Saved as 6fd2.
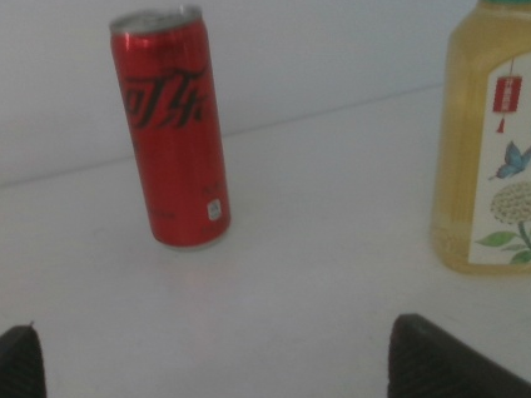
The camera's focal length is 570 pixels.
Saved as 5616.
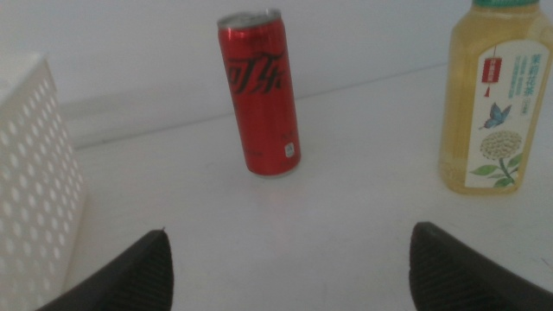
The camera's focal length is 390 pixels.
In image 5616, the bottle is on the right.
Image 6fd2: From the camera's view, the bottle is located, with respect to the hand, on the right.
